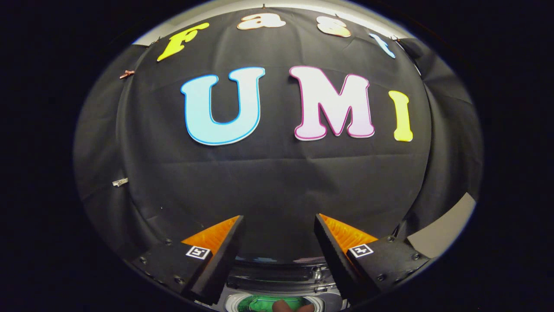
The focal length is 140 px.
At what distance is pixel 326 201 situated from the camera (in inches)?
21.06

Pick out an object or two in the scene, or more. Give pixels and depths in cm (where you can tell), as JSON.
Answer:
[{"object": "washing machine", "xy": [276, 295]}, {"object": "black cloth wall", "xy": [277, 182], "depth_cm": 49.9}]

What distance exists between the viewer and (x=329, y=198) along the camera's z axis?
533 mm

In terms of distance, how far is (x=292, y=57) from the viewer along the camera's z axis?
1.292 feet

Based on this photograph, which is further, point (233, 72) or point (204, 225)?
point (204, 225)

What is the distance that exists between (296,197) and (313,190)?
0.237 feet

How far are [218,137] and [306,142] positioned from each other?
0.990ft

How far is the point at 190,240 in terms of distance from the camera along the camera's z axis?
3.11 inches

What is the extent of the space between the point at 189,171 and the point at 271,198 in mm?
337

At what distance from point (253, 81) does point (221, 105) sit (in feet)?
0.477

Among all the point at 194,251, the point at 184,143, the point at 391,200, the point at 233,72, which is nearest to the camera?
the point at 194,251

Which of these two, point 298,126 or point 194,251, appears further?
point 298,126

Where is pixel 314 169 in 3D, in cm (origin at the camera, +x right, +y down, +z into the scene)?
(12.2, 3.0, 50.0)

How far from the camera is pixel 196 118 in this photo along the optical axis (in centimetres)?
41.8

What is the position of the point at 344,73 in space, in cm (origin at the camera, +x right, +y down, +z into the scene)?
(25.5, -40.6, 42.2)

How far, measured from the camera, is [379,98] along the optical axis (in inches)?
17.89

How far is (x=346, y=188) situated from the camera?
1.742 ft

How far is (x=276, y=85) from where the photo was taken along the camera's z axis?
420mm
